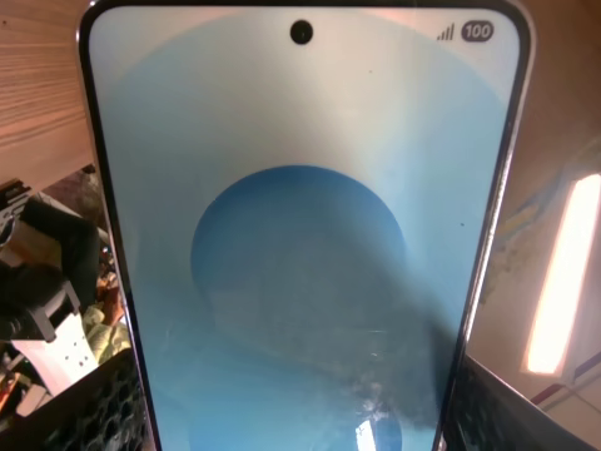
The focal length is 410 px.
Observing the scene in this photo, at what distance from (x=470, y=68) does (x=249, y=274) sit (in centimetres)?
5.3

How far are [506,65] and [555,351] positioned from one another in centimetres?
218.7

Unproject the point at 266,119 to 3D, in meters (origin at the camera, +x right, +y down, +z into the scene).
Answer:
(-0.006, -0.018, 0.068)

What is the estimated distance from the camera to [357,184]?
0.073 m

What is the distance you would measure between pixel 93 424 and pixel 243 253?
0.039m

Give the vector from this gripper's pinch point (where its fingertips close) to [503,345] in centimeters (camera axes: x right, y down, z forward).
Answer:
(117.0, 65.4, 223.3)

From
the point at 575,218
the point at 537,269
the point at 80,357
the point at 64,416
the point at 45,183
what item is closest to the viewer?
the point at 64,416

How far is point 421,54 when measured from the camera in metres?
0.064

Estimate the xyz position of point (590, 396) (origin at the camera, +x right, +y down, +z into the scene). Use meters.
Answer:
(1.635, 0.965, 2.280)

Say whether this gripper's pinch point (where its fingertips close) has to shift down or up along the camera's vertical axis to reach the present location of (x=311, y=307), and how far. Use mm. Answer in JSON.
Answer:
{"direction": "up", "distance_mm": 17}

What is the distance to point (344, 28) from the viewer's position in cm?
6.2

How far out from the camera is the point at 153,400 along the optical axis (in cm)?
9.2

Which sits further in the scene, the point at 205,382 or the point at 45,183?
the point at 45,183

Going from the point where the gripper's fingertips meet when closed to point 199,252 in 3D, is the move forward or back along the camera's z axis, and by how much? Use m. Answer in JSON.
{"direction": "back", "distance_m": 0.017}

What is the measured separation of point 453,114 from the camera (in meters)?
0.068

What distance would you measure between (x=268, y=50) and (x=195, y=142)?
19mm

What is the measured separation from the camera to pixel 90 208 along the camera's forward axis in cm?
226.5

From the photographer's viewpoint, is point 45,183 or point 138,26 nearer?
point 138,26

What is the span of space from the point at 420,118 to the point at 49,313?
0.509m

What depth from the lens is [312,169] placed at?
0.236 ft

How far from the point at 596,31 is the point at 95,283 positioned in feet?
6.404

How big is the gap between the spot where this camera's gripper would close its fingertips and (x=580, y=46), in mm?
937

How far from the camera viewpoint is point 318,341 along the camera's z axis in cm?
8.6

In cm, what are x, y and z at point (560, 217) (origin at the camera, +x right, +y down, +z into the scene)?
(155.3, -4.8, 242.7)

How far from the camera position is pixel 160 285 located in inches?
3.17

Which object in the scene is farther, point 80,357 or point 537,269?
point 537,269

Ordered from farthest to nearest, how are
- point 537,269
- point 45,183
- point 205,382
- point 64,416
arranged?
point 537,269 → point 45,183 → point 205,382 → point 64,416
